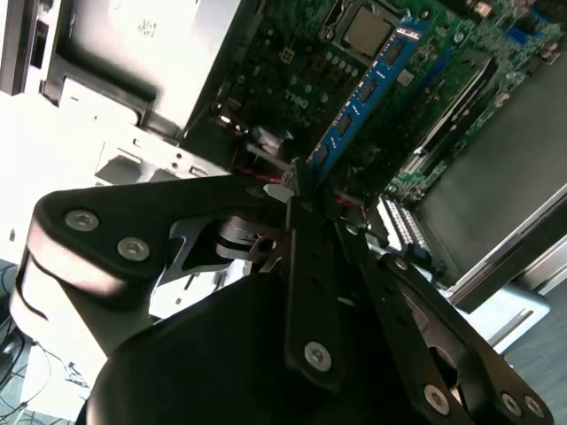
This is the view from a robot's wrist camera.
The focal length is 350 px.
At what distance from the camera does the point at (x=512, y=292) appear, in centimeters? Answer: It's 46.9 centimeters away.
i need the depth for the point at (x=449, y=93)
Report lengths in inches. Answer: Roughly 11.4 inches.
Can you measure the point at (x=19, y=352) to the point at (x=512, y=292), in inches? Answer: About 87.4 inches, straight-line.
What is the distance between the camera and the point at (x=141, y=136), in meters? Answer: The point at (x=141, y=136) sits about 0.213 meters away.
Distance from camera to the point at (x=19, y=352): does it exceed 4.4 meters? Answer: no
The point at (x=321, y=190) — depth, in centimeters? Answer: Somewhere near 14.7 centimeters.
